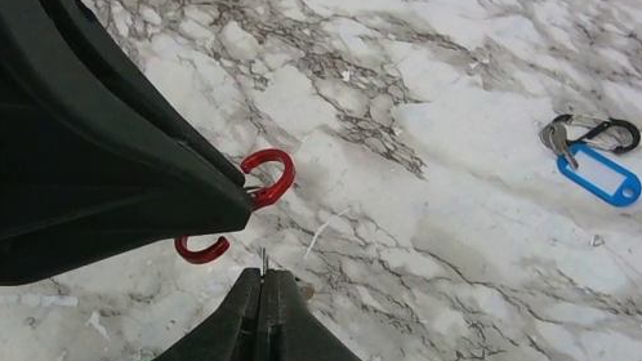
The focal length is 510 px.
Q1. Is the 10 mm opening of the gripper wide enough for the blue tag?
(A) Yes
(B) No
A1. (B)

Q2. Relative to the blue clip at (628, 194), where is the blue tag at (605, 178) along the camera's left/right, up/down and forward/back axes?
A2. Left by 11 mm; up by 9 mm; forward by 5 mm

